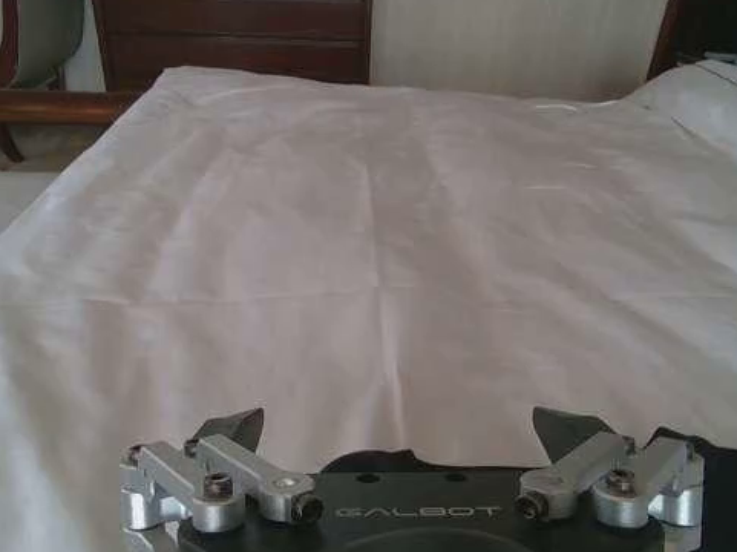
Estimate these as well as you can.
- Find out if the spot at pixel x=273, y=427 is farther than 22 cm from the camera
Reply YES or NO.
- YES.
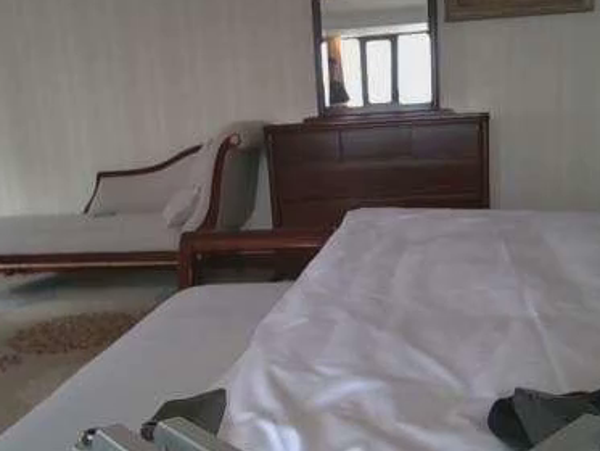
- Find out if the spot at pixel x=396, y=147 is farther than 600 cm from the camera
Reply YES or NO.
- NO.
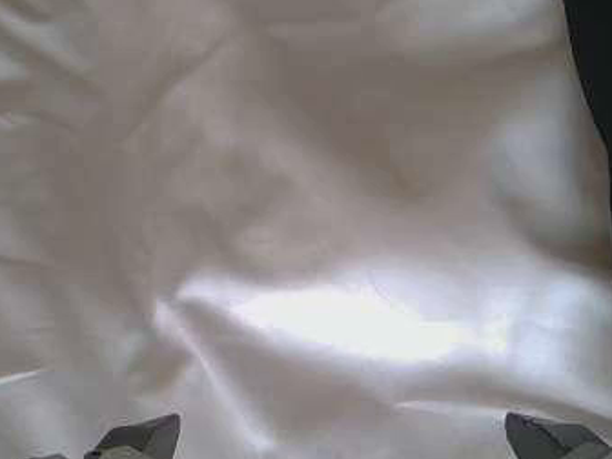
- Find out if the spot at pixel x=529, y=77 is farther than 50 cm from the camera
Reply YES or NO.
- NO.
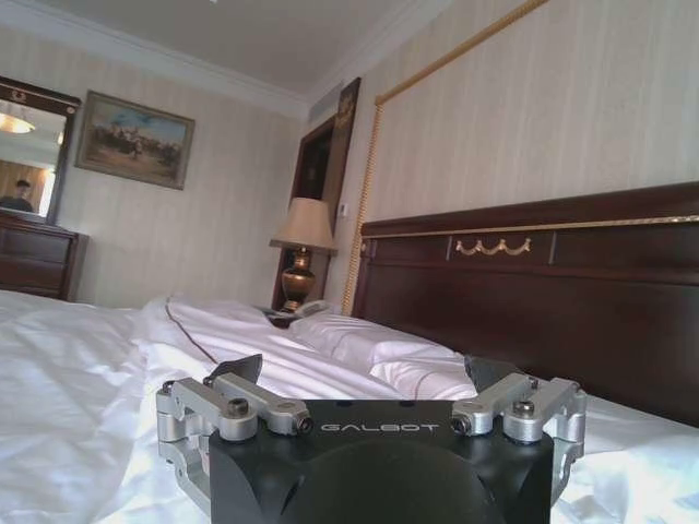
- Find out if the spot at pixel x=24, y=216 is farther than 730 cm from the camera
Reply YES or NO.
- NO.
